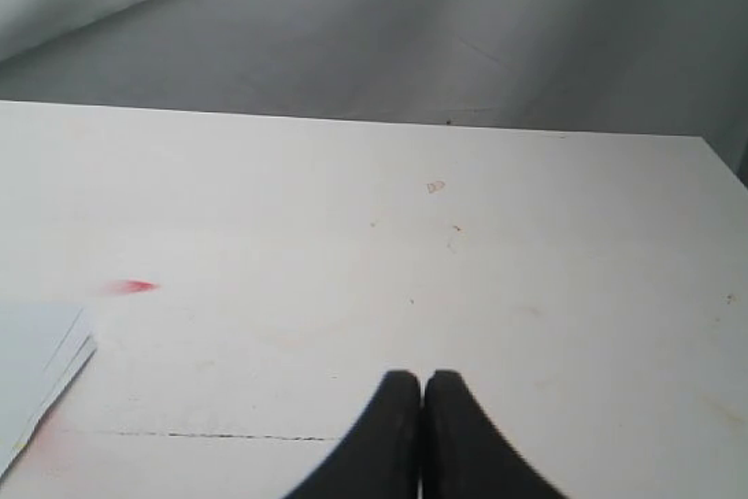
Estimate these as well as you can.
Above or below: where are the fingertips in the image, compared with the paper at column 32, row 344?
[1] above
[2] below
2
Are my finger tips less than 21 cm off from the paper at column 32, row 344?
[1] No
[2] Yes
1
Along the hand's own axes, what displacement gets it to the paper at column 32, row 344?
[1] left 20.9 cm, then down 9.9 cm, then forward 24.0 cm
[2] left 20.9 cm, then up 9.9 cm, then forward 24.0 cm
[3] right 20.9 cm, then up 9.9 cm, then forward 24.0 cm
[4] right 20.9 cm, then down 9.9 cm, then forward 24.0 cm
1
